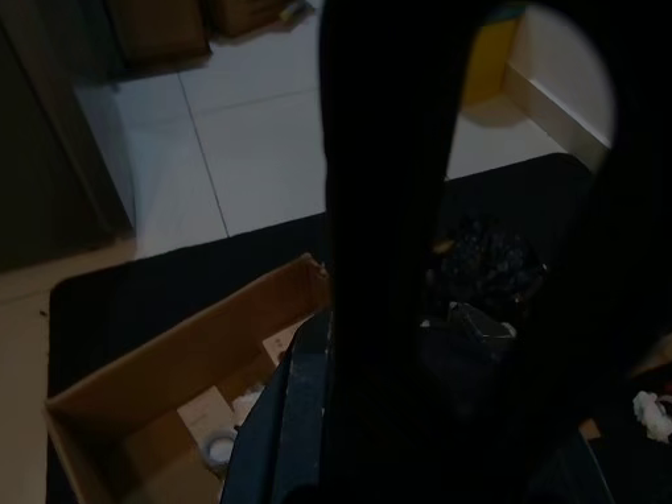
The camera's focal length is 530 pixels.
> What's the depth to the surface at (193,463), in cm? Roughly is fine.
About 64 centimeters
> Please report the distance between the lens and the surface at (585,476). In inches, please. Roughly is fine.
About 3 inches
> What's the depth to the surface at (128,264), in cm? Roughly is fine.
About 88 centimeters
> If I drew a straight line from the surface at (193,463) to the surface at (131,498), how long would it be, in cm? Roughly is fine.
About 8 centimeters
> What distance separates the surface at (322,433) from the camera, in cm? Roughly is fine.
About 7 centimeters
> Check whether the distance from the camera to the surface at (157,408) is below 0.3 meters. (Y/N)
N
